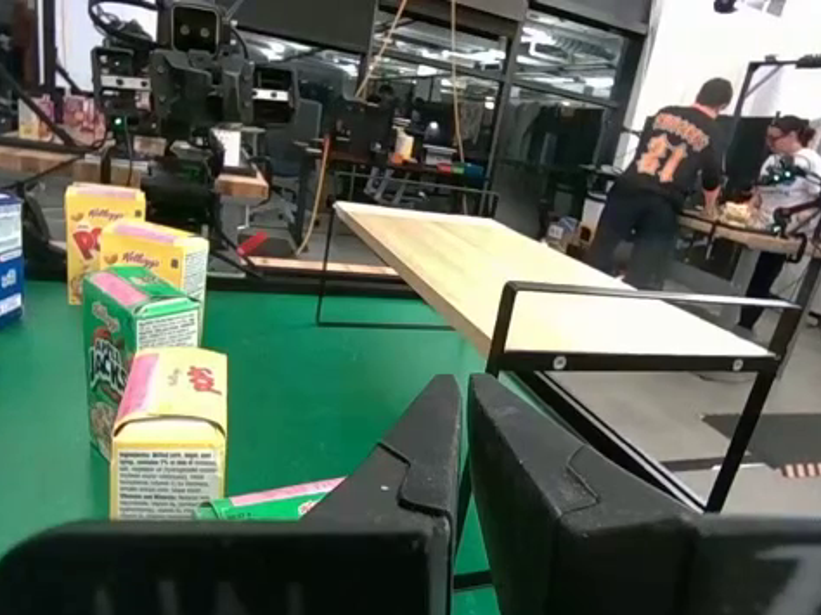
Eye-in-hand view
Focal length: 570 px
Would panning the wrist camera slightly left bring the yellow cereal box at pixel (x=158, y=248) nearer the image centre? Return JSON.

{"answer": "yes"}

Tapping the yellow cereal box at pixel (x=158, y=248) on its right edge sends it which way, toward the centre or away from the centre of the image? Return JSON.

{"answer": "away from the centre"}

